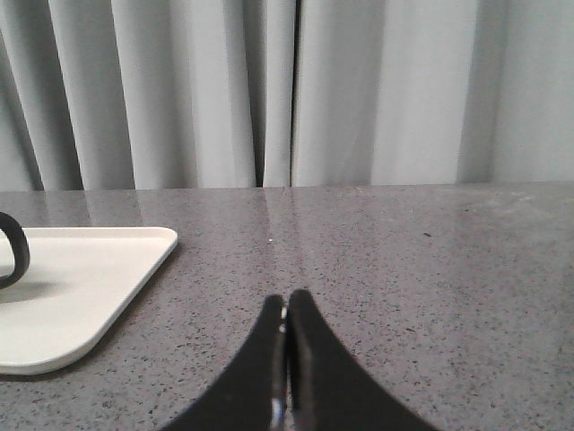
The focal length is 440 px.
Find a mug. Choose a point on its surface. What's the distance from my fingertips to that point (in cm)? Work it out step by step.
Where the fingertips would meet: at (295, 326), depth ≈ 11.7 cm
Mug: at (21, 269), depth ≈ 35.1 cm
Ahead = object depth − fingertip depth = 35.1 − 11.7 = 23.4 cm
Right of the fingertips ≈ -21.0 cm
Down from the fingertips ≈ 1.9 cm
Distance = √(ahead² + right² + down²) = √(23.4² + (-21.0)² + 1.9²) = 31.5 cm
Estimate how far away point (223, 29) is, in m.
0.591
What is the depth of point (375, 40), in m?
0.622
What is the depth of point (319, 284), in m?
0.366
